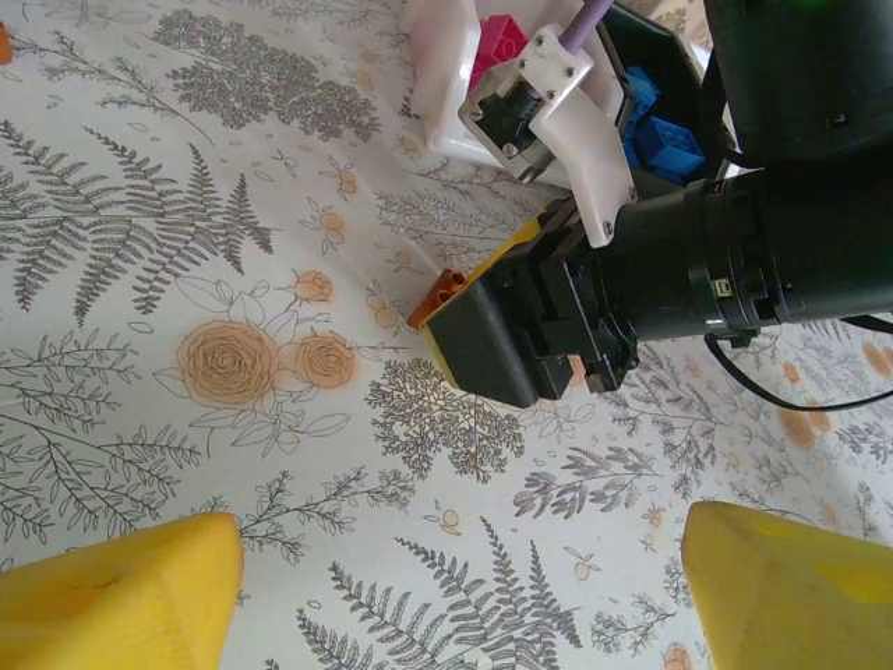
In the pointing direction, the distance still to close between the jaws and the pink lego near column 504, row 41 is 36.5 centimeters.
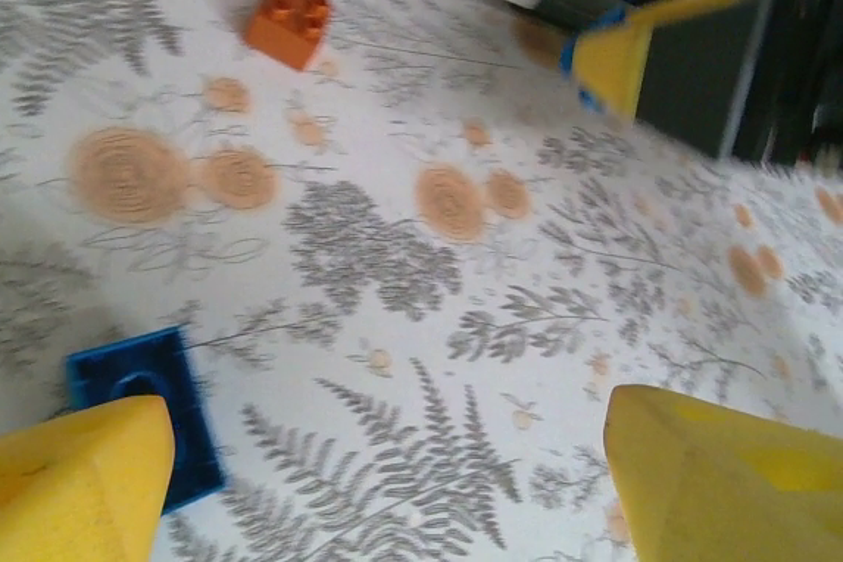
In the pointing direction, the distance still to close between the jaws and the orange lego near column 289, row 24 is 19.4 centimeters.
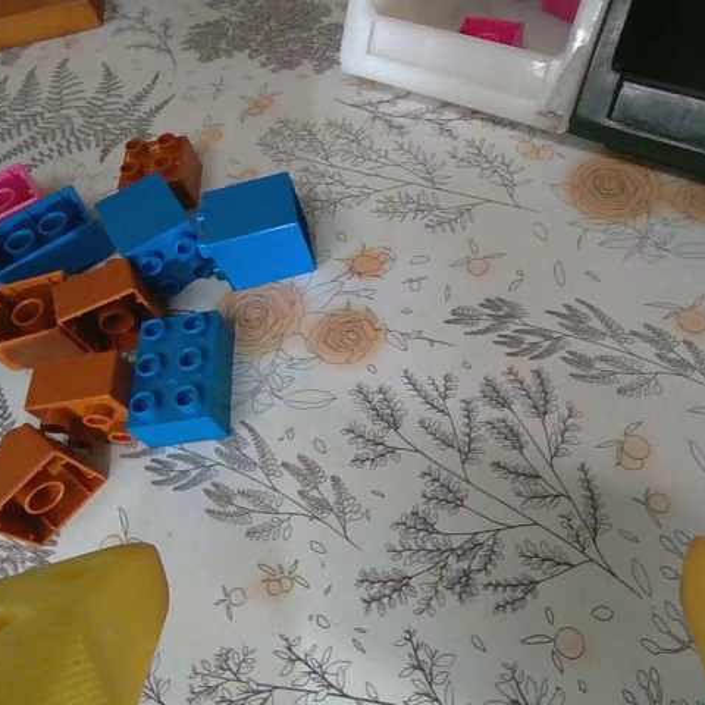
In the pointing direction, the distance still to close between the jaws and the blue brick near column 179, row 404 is 11.1 centimeters.
